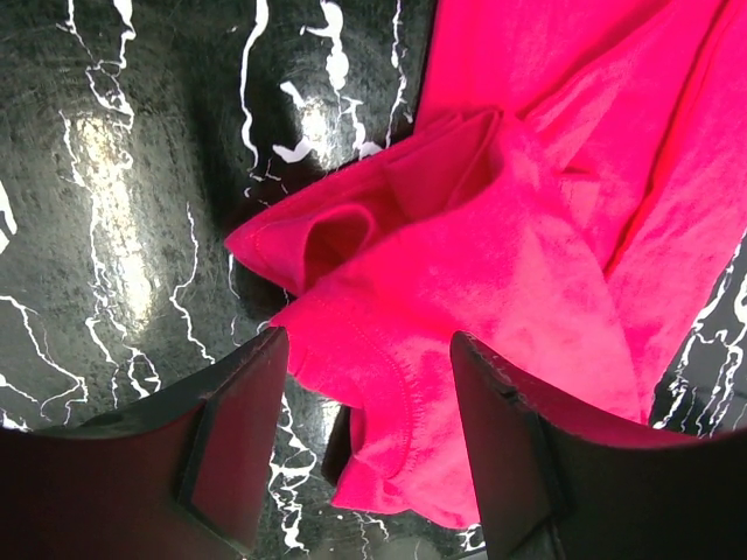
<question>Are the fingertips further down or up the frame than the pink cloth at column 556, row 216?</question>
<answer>Down</answer>
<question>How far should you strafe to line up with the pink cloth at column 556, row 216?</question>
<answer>Right 7.7 cm</answer>
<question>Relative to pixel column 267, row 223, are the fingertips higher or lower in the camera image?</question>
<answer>Lower</answer>
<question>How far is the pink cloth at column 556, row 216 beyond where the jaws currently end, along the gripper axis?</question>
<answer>6.4 cm</answer>
